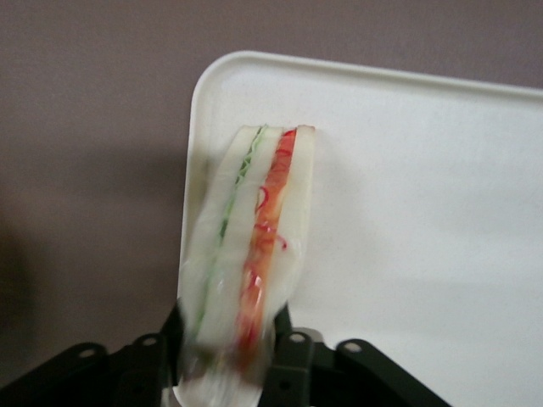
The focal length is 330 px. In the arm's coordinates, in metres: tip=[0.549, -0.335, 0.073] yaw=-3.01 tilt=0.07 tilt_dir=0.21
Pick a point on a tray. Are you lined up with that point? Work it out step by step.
Tray: pixel (425, 259)
Going straight down, the gripper lands at: (249, 313)
Error right in the picture ≈ 0.111 m
Error up in the picture ≈ 0.006 m
Picture right, in the arm's axes = (cos(yaw), sin(yaw)) = (cos(-3.01), sin(-3.01)) = (-0.991, -0.131)
Picture up, in the arm's axes = (-sin(yaw), cos(yaw)) = (0.131, -0.991)
Move = error right · picture right + error up · picture up = 0.111 · (-0.991, -0.131) + 0.006 · (0.131, -0.991) = (-0.109, -0.020) m
Goal = tip + move = (0.549, -0.335) + (-0.109, -0.020) = (0.440, -0.355) m
Distance to move = √((-0.109)² + (-0.020)²) = 0.111 m
Lined up (within 0.02 m)? 0.111 ≥ 0.02, so no
